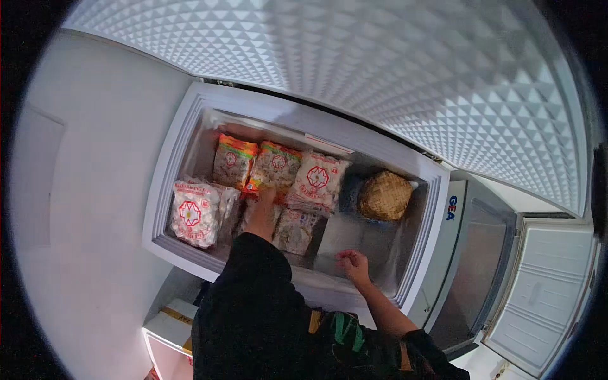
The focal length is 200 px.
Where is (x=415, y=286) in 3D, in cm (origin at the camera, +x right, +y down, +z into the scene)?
(34.3, 29.8, 50.6)

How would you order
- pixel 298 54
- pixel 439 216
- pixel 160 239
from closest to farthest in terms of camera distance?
pixel 298 54 → pixel 160 239 → pixel 439 216

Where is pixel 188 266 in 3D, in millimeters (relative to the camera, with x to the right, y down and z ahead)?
(-314, 190, 414)

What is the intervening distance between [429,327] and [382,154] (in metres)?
0.69

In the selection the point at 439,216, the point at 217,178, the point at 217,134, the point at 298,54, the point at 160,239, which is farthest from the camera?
the point at 217,178

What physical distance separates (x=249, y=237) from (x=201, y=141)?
39.5 centimetres

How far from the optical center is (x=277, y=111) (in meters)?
0.48

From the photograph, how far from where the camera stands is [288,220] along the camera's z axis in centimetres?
79.9

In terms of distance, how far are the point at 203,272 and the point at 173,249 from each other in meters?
0.13

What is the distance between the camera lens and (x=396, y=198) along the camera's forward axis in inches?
23.38

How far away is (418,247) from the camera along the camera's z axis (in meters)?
0.53

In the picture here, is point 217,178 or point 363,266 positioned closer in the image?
point 363,266

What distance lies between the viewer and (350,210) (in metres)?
0.89

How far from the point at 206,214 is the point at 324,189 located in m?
0.37

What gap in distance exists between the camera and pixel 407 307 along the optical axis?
1.638ft

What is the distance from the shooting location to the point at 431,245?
0.52 meters

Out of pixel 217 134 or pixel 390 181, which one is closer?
pixel 390 181

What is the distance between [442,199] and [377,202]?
0.23 m

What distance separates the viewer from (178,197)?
45.5 centimetres

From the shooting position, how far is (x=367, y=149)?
1.764 feet

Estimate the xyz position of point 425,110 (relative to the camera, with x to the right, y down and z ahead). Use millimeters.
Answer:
(164, -115, 218)

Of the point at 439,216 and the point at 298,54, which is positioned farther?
the point at 439,216

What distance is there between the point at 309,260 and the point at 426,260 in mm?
510
